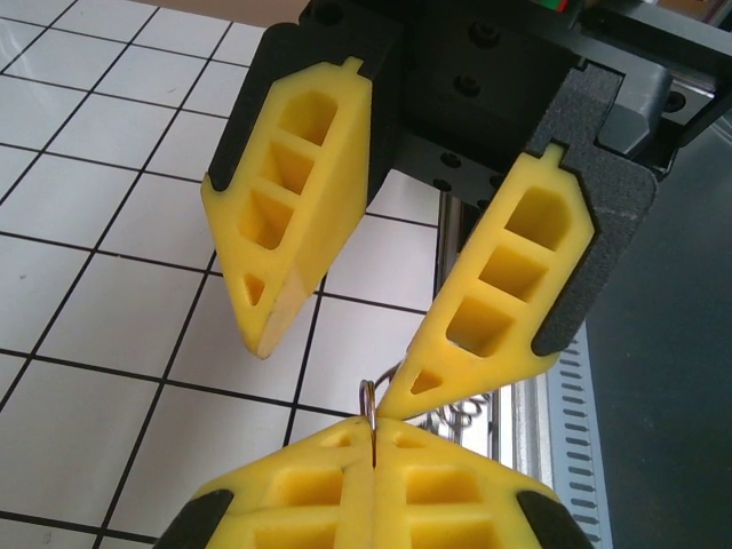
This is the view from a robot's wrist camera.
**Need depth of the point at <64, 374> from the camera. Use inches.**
13.0 inches.

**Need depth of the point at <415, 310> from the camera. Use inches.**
15.5 inches.

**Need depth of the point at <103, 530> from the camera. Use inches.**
11.1 inches.

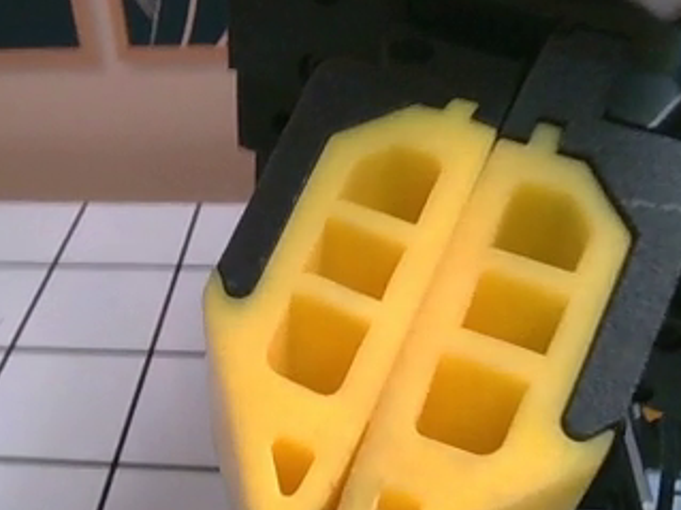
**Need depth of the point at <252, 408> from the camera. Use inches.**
3.8 inches.

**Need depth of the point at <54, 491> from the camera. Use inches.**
18.0 inches.

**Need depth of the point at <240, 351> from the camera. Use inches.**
3.9 inches.

